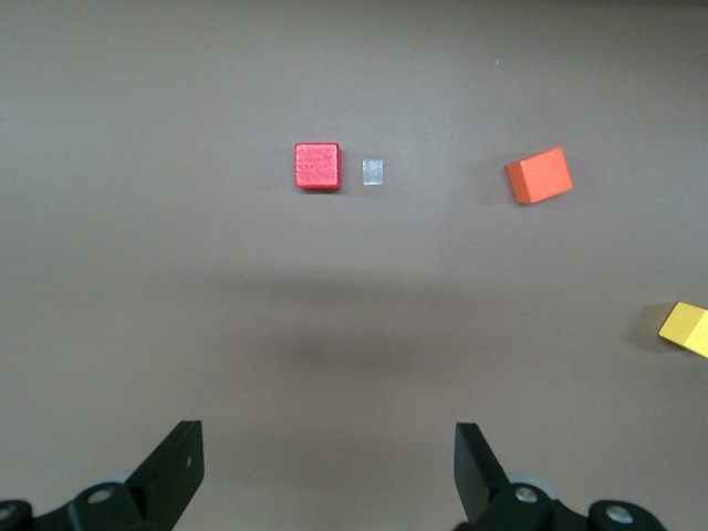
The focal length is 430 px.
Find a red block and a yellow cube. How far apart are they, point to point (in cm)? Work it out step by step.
Red block: pixel (318, 159), depth ≈ 48.8 cm
Yellow cube: pixel (684, 326), depth ≈ 51.7 cm
Difference across the image ≈ 48.3 cm
Depth difference = 51.7 - 48.8 = 2.9 cm
Total distance = √(difference across the image² + depth difference²) = √(48.3² + 2.9²) = 48.4 cm
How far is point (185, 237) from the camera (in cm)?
54.0
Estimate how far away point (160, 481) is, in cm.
11.8
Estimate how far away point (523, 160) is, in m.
0.475
